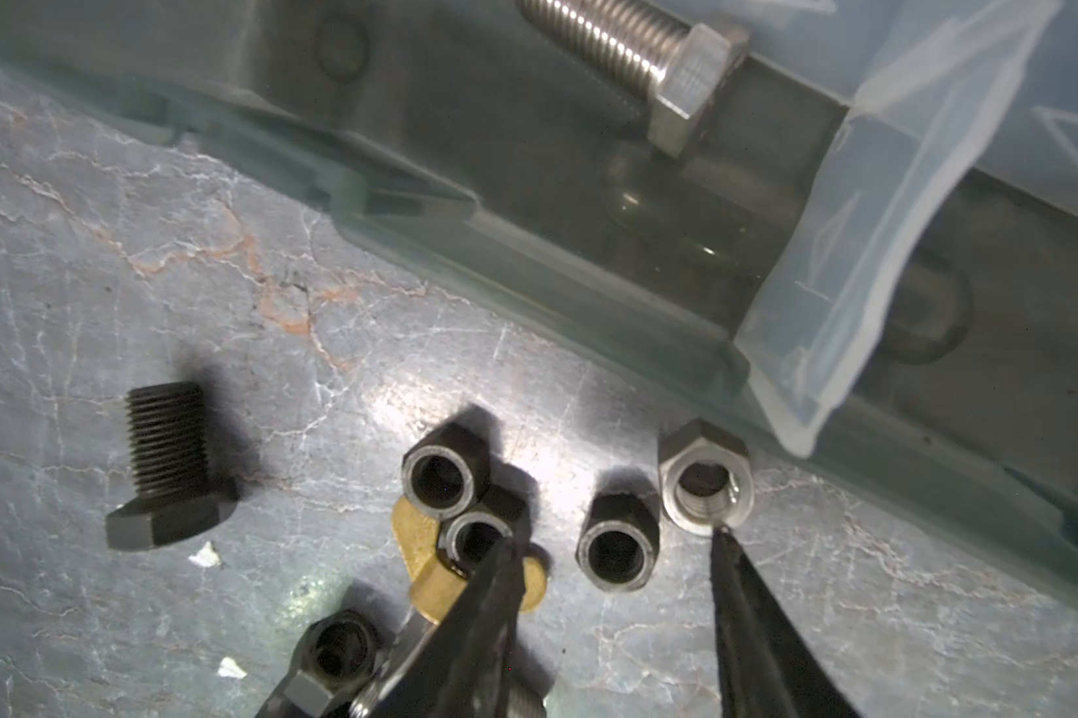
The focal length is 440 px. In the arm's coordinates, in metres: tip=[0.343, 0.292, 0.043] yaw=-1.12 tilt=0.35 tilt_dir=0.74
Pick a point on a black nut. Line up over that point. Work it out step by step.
Black nut: pixel (617, 549)
Spot straight below the gripper: (630, 505)
Gap right in the picture ≈ -0.004 m
Gap up in the picture ≈ -0.013 m
Picture right, in the arm's axes = (cos(yaw), sin(yaw)) = (cos(-1.12), sin(-1.12)) = (0.436, -0.900)
Picture up, in the arm's axes = (-sin(yaw), cos(yaw)) = (0.900, 0.436)
Move = gap right * picture right + gap up * picture up = -0.004 * (0.436, -0.900) + (-0.013) * (0.900, 0.436) = (-0.013, -0.002) m
Goal = tip + move = (0.343, 0.292) + (-0.013, -0.002) = (0.330, 0.290) m
Length of the move = sqrt((-0.013)^2 + (-0.002)^2) = 0.013 m
Lined up before moving (within 0.02 m)? 0.013 < 0.02, so yes
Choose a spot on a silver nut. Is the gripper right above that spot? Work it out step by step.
Silver nut: pixel (703, 488)
Spot straight below the gripper: (630, 505)
Gap right in the picture ≈ 0.020 m
Gap up in the picture ≈ 0.002 m
Picture right, in the arm's axes = (cos(yaw), sin(yaw)) = (cos(-1.12), sin(-1.12)) = (0.436, -0.900)
Picture up, in the arm's axes = (-sin(yaw), cos(yaw)) = (0.900, 0.436)
Move = gap right * picture right + gap up * picture up = 0.020 * (0.436, -0.900) + 0.002 * (0.900, 0.436) = (0.011, -0.017) m
Goal = tip + move = (0.343, 0.292) + (0.011, -0.017) = (0.354, 0.275) m
Length of the move = sqrt(0.011^2 + (-0.017)^2) = 0.02025 m
Lined up (within 0.02 m)? 0.02025 >= 0.02, so no
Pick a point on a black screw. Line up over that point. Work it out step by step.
Black screw: pixel (167, 470)
Spot straight below the gripper: (630, 505)
Gap right in the picture ≈ -0.130 m
Gap up in the picture ≈ 0.007 m
Picture right, in the arm's axes = (cos(yaw), sin(yaw)) = (cos(-1.12), sin(-1.12)) = (0.436, -0.900)
Picture up, in the arm's axes = (-sin(yaw), cos(yaw)) = (0.900, 0.436)
Move = gap right * picture right + gap up * picture up = -0.130 * (0.436, -0.900) + 0.007 * (0.900, 0.436) = (-0.050, 0.120) m
Goal = tip + move = (0.343, 0.292) + (-0.050, 0.120) = (0.293, 0.412) m
Length of the move = sqrt((-0.050)^2 + 0.120^2) = 0.130 m
Lined up before moving (within 0.02 m)? 0.130 >= 0.02, so no
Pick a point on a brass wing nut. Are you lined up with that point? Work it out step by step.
Brass wing nut: pixel (438, 586)
Spot straight below the gripper: (630, 505)
Gap right in the picture ≈ -0.053 m
Gap up in the picture ≈ -0.021 m
Picture right, in the arm's axes = (cos(yaw), sin(yaw)) = (cos(-1.12), sin(-1.12)) = (0.436, -0.900)
Picture up, in the arm's axes = (-sin(yaw), cos(yaw)) = (0.900, 0.436)
Move = gap right * picture right + gap up * picture up = -0.053 * (0.436, -0.900) + (-0.021) * (0.900, 0.436) = (-0.042, 0.039) m
Goal = tip + move = (0.343, 0.292) + (-0.042, 0.039) = (0.301, 0.331) m
Length of the move = sqrt((-0.042)^2 + 0.039^2) = 0.057 m
Lined up (within 0.02 m)? 0.057 >= 0.02, so no
